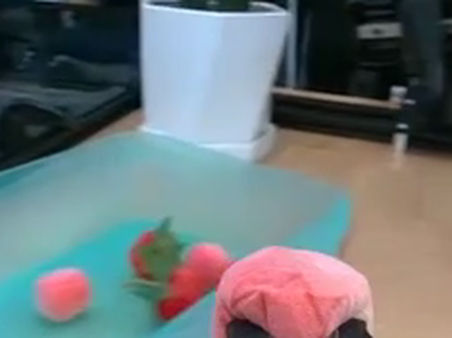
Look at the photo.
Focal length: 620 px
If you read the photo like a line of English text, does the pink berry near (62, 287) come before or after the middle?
before
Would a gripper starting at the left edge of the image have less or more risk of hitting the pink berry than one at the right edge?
more
